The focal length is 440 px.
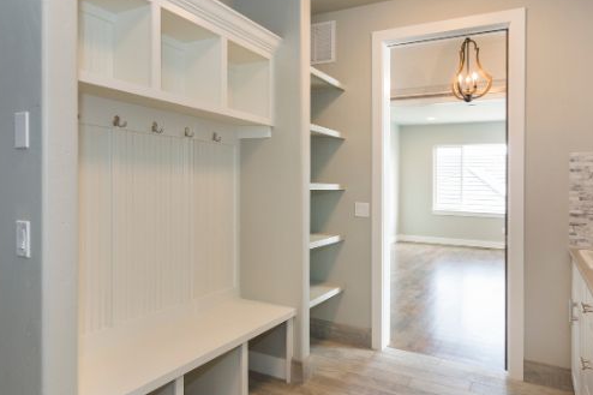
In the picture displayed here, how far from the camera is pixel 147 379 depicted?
1.79 m

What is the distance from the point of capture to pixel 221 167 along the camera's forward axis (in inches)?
112

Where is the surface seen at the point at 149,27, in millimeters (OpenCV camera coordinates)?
(-664, -769, 1986)

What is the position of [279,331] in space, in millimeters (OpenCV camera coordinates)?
(-114, 874, 2885)

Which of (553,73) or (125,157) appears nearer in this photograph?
(125,157)

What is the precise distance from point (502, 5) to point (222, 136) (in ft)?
6.73

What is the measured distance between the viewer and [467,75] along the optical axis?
4.32 m

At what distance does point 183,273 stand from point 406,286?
3733 millimetres

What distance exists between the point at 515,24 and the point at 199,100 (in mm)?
2119

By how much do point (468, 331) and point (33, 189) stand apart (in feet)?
11.8

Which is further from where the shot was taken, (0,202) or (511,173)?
(511,173)

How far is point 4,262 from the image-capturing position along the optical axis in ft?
4.97

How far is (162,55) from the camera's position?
240 cm

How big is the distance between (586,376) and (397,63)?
3.63 metres

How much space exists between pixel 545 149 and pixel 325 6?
1909mm

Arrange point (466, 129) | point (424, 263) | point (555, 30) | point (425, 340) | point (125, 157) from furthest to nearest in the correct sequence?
point (466, 129) > point (424, 263) > point (425, 340) > point (555, 30) > point (125, 157)

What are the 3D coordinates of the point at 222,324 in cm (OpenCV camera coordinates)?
(-41, 71, 248)

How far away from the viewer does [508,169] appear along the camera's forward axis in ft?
9.67

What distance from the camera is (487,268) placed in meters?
6.79

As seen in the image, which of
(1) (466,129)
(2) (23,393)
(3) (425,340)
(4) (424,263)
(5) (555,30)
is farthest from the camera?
(1) (466,129)

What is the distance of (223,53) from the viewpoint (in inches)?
95.1

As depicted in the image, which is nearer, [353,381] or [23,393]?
[23,393]

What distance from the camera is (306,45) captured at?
9.41 feet
